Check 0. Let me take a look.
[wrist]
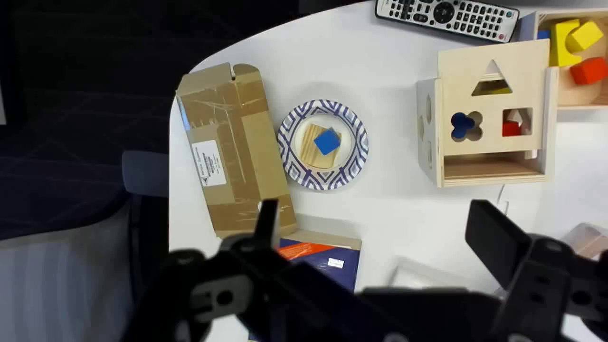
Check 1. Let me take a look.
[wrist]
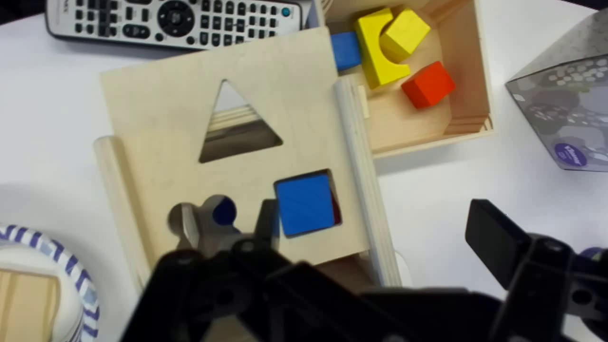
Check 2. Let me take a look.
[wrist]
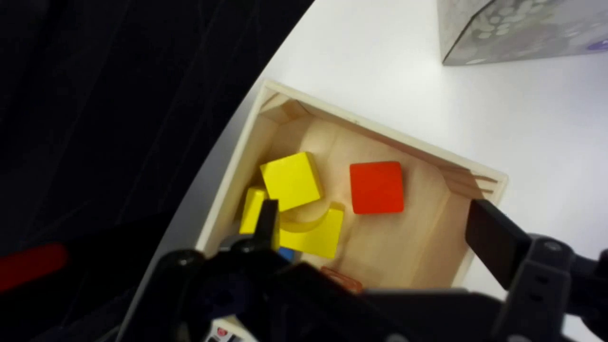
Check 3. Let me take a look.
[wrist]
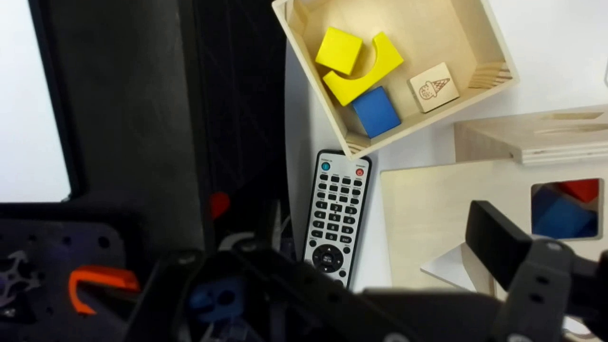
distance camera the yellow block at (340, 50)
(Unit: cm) Roughly 28.4 cm
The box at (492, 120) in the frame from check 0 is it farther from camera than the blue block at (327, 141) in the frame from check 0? No
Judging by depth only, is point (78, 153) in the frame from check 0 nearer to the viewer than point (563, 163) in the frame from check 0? No
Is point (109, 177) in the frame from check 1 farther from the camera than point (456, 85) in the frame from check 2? No
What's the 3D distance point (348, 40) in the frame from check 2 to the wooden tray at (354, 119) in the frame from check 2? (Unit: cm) Roughly 8.3 cm
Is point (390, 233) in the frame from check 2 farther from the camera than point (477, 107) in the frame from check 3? No
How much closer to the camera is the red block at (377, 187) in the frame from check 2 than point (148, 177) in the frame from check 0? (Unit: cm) 58.6 cm
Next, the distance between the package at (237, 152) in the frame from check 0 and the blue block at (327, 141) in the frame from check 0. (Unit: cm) Roughly 14.5 cm
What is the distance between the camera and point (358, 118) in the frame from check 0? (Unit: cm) Roughly 58.8 cm
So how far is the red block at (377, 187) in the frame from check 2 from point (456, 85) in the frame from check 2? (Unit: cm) Roughly 8.6 cm
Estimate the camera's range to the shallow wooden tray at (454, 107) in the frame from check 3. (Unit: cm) Roughly 25.6 cm
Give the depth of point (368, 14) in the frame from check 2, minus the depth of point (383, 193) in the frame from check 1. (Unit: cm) -11.5 cm
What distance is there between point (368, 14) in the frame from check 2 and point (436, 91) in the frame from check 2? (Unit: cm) Roughly 6.6 cm
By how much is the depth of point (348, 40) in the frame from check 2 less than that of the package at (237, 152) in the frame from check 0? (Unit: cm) 32.4 cm
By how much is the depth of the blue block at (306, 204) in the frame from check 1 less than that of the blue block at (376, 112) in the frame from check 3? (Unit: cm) 10.7 cm
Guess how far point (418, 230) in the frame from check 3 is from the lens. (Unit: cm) Roughly 20.9 cm
